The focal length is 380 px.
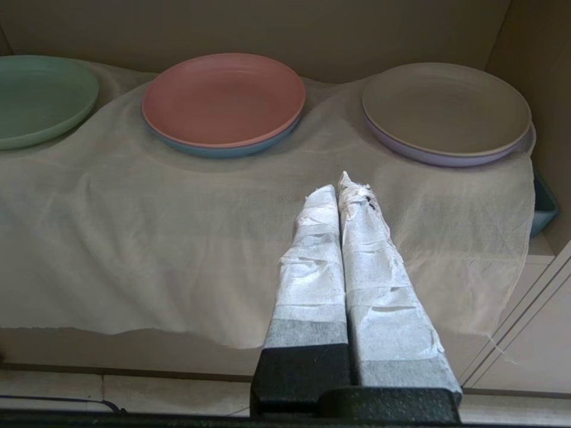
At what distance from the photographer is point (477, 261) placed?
0.43 m

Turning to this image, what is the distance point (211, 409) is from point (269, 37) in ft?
2.13

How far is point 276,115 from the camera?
462mm

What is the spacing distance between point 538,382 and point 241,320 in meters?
0.55

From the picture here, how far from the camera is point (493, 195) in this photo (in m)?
0.40

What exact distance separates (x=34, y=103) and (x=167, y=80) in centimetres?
17.0

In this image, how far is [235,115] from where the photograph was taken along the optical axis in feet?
1.57

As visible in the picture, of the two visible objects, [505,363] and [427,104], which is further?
[505,363]

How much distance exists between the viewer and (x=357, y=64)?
0.63 m

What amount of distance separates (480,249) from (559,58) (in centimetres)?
24.5

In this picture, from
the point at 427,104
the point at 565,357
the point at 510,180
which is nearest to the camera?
the point at 510,180

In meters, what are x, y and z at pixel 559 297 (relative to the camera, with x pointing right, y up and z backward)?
(0.362, -0.110, -0.480)

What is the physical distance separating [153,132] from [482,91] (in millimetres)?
415

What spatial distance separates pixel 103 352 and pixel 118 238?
1.092 feet

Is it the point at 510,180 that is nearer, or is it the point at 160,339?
the point at 510,180

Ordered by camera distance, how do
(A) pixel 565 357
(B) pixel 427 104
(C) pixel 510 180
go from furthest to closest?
(A) pixel 565 357 > (B) pixel 427 104 > (C) pixel 510 180

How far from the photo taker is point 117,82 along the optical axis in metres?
0.52

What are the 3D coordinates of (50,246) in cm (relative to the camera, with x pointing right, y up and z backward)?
(-26.2, -3.7, -44.2)

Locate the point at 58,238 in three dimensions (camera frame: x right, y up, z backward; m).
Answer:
(-0.250, -0.027, -0.435)

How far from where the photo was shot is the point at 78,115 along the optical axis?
45.7 centimetres

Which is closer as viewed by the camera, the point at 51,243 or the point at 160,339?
the point at 51,243

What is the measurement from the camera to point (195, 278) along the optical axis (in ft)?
1.52

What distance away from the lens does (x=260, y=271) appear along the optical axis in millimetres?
449
